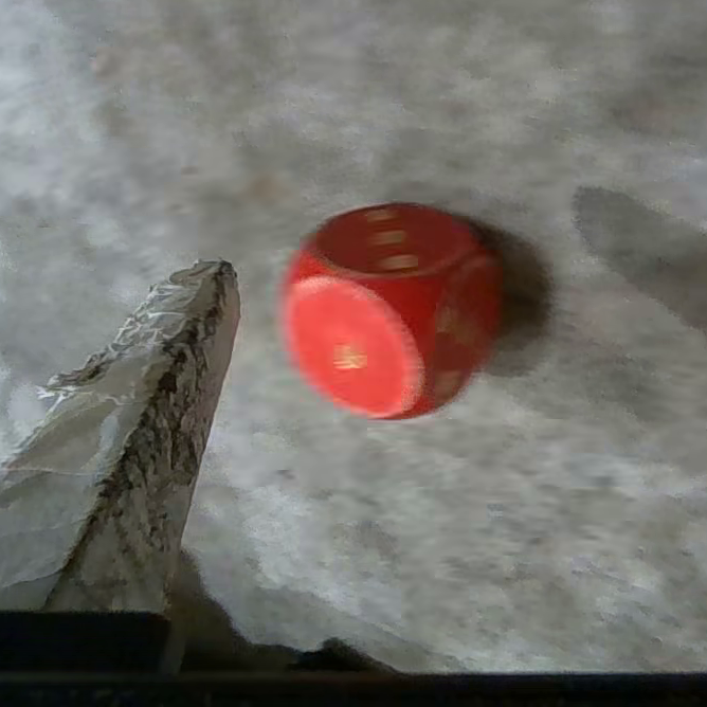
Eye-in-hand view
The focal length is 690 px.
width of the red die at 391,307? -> Approx. 6.4 centimetres.
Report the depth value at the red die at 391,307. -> Approx. 17.7 centimetres.
